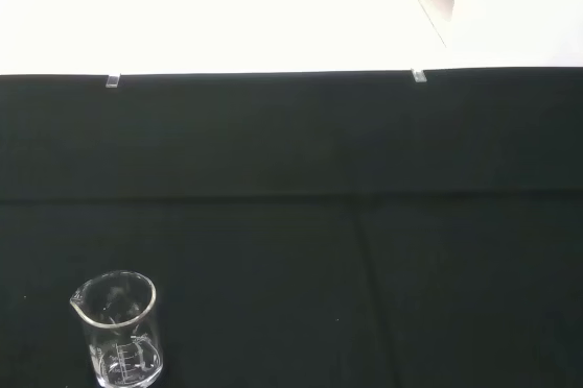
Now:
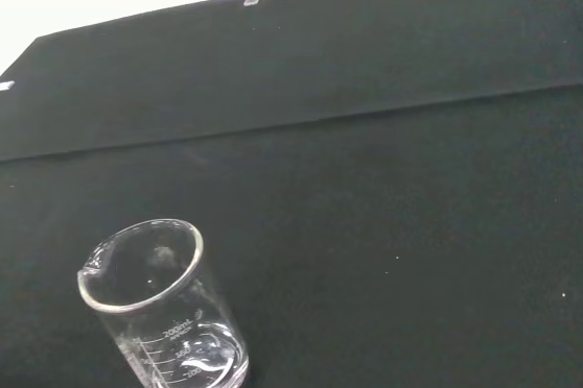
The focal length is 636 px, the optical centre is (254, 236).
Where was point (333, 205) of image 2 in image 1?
[203, 260]
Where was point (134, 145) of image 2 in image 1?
[36, 199]
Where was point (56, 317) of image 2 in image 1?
[5, 333]
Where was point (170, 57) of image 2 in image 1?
[51, 123]
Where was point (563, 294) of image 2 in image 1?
[337, 321]
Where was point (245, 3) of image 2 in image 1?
[106, 84]
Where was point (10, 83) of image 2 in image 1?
out of view
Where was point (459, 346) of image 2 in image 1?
[285, 350]
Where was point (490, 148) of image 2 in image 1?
[297, 230]
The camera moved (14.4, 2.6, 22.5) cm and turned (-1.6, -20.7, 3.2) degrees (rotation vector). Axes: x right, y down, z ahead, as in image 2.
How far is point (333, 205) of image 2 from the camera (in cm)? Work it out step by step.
Same point in image 1: (203, 260)
Lens distortion: small
Without the rotation = (203, 260) rotated by (1.6, 20.7, -3.2) degrees = (439, 239)
Shift in x = 439 − 333 = 106 px
Pixels from centre = 439 − 254 = 185 px
Depth = (focal length × move right − pixels from centre × move ahead) ÷ shift = (636 × 14.4 − 185 × 22.5) ÷ 106 = (9158.4 − 4162.5) ÷ 106 = 4995.9 ÷ 106 = 47.1 cm
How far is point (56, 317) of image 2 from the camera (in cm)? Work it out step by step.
Same point in image 1: (5, 333)
Lens distortion: small
Without the rotation = (5, 333) rotated by (1.6, 20.7, -3.2) degrees = (252, 315)
Shift in x = 252 − 56 = 196 px
Pixels from centre = 252 − 254 = -2 px
Depth = (focal length × move right − pixels from centre × move ahead) ÷ shift = (636 × 14.4 − (-2) × 22.5) ÷ 196 = (9158.4 − (-45)) ÷ 196 = 9203.4 ÷ 196 = 47.0 cm
